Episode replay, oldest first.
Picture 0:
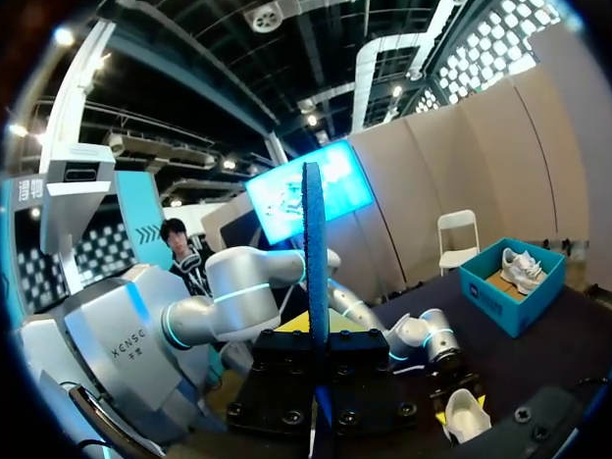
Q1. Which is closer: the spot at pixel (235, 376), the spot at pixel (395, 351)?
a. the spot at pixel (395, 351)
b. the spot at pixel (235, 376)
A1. a.

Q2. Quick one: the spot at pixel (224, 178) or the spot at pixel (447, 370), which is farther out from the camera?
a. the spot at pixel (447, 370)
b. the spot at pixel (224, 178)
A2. b.

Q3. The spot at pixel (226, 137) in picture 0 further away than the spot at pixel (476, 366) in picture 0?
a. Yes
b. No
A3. a.

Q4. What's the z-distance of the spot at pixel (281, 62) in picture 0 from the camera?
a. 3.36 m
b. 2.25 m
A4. a.

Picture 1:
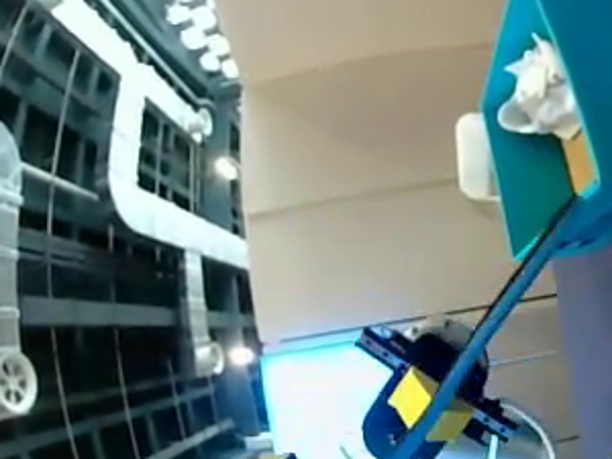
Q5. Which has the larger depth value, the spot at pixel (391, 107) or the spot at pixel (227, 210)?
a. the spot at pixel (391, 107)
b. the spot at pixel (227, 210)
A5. b.

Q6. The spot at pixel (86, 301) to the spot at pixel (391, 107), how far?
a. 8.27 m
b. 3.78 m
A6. b.

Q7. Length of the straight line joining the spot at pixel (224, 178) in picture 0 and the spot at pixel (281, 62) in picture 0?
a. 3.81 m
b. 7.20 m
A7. a.

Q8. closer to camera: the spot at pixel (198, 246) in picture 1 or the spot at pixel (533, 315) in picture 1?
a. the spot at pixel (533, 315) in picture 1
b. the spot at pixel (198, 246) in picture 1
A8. a.

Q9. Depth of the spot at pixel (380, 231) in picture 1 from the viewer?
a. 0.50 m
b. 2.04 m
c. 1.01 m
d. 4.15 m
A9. b.

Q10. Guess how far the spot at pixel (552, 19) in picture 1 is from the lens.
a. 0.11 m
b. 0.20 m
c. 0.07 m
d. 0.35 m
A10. d.

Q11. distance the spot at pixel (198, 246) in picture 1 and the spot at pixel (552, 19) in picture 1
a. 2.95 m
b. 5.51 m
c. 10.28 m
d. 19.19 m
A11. b.

